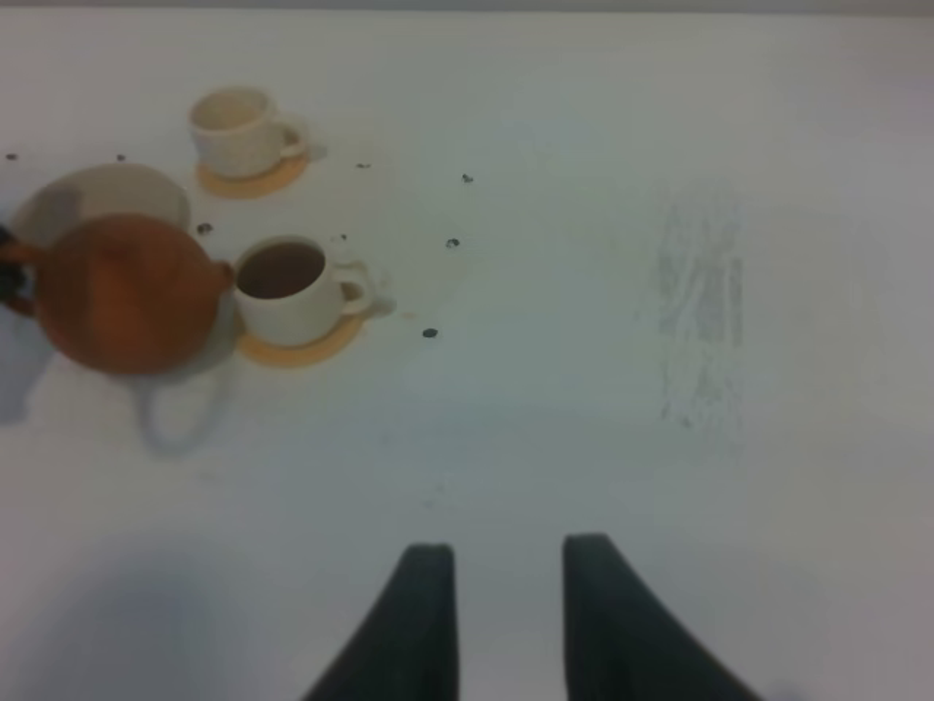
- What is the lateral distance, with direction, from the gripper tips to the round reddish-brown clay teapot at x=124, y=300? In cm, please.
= left 15
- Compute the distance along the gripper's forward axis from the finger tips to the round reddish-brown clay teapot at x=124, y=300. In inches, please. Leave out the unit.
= 11
